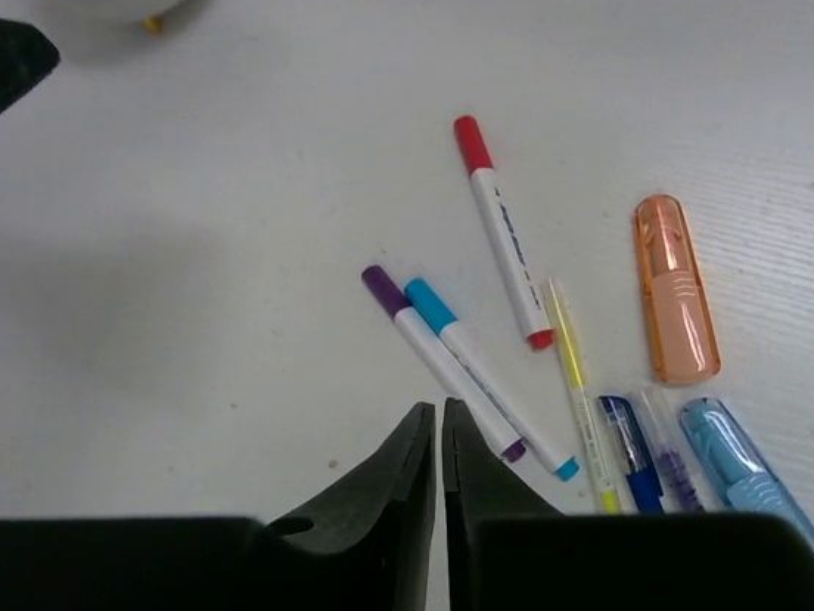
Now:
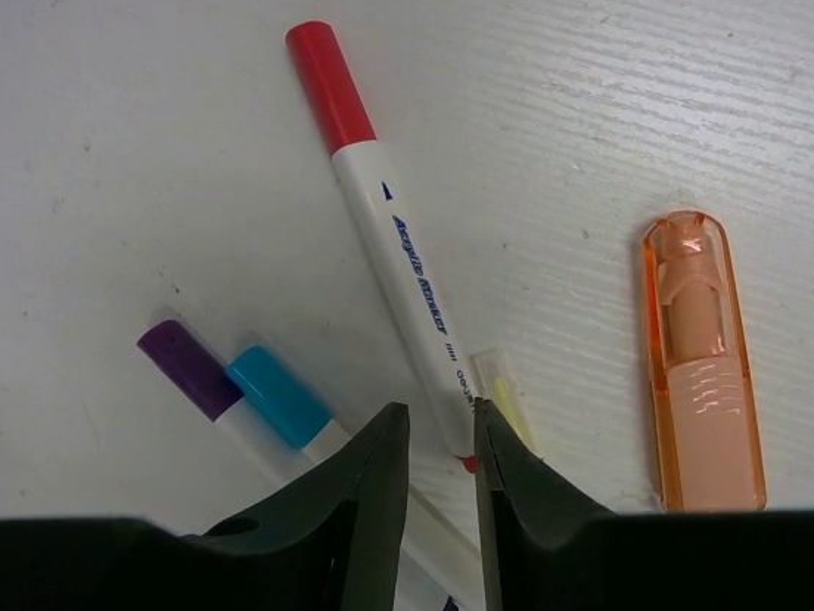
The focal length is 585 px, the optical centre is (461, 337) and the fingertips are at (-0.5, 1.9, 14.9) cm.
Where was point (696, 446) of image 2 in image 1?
[669, 324]
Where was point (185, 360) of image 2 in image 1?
[381, 286]
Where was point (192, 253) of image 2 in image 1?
[394, 231]
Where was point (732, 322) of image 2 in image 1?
[687, 252]
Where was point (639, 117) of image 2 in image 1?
[633, 152]
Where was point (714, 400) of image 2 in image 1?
[677, 295]
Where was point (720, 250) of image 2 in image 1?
[678, 213]
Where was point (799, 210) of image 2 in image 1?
[730, 196]
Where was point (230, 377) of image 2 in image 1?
[404, 294]
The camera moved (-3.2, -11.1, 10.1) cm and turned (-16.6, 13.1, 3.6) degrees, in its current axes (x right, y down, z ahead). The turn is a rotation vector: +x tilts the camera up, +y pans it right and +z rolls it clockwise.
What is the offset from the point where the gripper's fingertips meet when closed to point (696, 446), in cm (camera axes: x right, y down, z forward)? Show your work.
Same point in image 1: (669, 324)
Lens distortion: small
Corrected for the turn = (669, 324) rotated by (16.6, -13.1, -3.6) degrees = (527, 144)
Disparity in y = 144 − 446 = -302 px
Pixels from centre = 144 − 337 = -193 px
Depth = (focal length × move down − pixels from centre × move ahead) ÷ disparity = (585 × (-11.1) − (-193) × 10.1) ÷ (-302) = (-6493.5 − (-1949.3)) ÷ (-302) = -4544.2 ÷ (-302) = 15.0 cm
Right of the camera = (x − centre x) × depth ÷ focal length = (696 − 461) × 15.0 ÷ 585 = 6.0 cm
Down from the camera = (y − centre y) × depth ÷ focal length = (446 − 337) × 15.0 ÷ 585 = 2.8 cm
From the fingertips = (right, down, depth) − fingertips = (6.0, 2.8, 15.0) − (-0.5, 1.9, 14.9) = (6.5, 0.9, 0.1) cm
Would the fingertips close on that exact spot? no
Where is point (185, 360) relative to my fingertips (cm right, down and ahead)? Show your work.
Same point in image 1: (381, 286)
Lens distortion: small
Corrected for the turn = (381, 286) rotated by (16.6, -13.1, -3.6) degrees = (216, 106)
Disparity in y = 106 − 360 = -254 px
Pixels from centre = 106 − 337 = -231 px
Depth = (focal length × move down − pixels from centre × move ahead) ÷ disparity = (585 × (-11.1) − (-231) × 10.1) ÷ (-254) = (-6493.5 − (-2333.1)) ÷ (-254) = -4160.4 ÷ (-254) = 16.4 cm
Right of the camera = (x − centre x) × depth ÷ focal length = (185 − 461) × 16.4 ÷ 585 = -7.7 cm
Down from the camera = (y − centre y) × depth ÷ focal length = (360 − 337) × 16.4 ÷ 585 = 0.6 cm
From the fingertips = (right, down, depth) − fingertips = (-7.7, 0.6, 16.4) − (-0.5, 1.9, 14.9) = (-7.2, -1.3, 1.5) cm
Would the fingertips close on that exact spot? no
